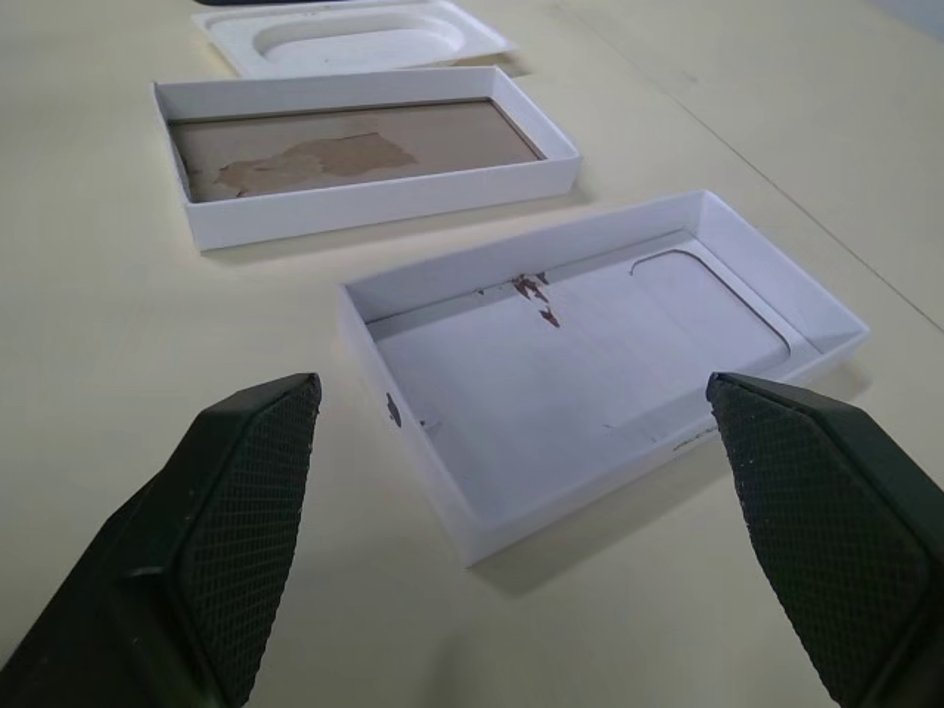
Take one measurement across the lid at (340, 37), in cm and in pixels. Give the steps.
True size: about 16.6 cm
Endpoints: (216, 45), (490, 28)
Apparent size = sqrt((490 - 216)^2 + (45 - 28)^2) = 275 px
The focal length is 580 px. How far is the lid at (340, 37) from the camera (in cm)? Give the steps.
Distance = focal length * true size / apparent size = 580 * 16.6 / 275 = 35.0 cm
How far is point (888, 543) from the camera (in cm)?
6.1
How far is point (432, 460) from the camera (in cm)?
15.7
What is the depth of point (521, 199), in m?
0.26
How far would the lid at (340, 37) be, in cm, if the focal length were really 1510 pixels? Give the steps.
Distance = focal length * true size / apparent size = 1510 * 16.6 / 275 = 91.1 cm
